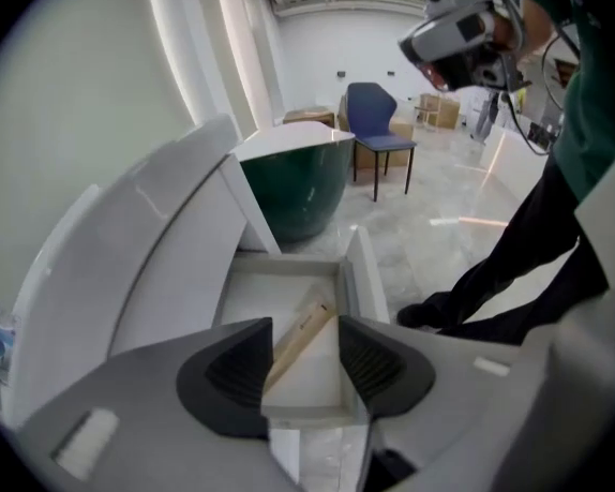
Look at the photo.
Would the surface at column 326, row 187 be farther from the viewpoint than the surface at column 441, row 165? Write 1 for yes and 0 for no.

0

Does the surface at column 270, row 387 sit beyond the 34 cm mark from the camera? Write 1 for yes and 0 for no.

0

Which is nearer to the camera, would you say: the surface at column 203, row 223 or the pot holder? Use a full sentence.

The camera can't see the pot holder from here.

Locate the open drawer and estimate the distance from the camera (cm).

column 362, row 281, 21.8 cm

